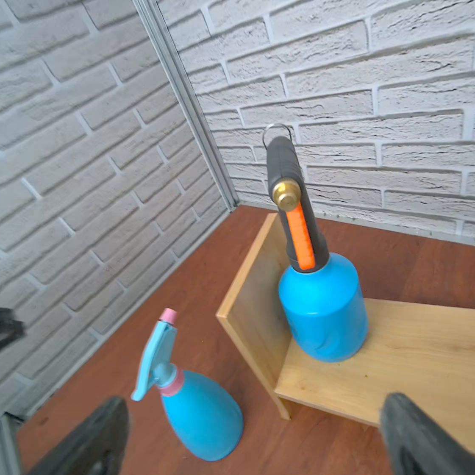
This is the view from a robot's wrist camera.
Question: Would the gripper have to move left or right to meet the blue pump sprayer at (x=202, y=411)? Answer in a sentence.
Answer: The lateral correction needed for the blue pump sprayer at (x=202, y=411) is to the left.

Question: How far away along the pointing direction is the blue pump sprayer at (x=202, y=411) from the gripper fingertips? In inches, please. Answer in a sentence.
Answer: The forward offset of the blue pump sprayer at (x=202, y=411) from the gripper's fingertips along the approach axis is 6.8 inches.

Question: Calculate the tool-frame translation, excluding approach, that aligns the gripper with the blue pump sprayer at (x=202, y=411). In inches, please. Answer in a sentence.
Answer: The sideways and vertical offset from the gripper's axis to the blue pump sprayer at (x=202, y=411) is 2.8 inches left and 9.6 inches down.

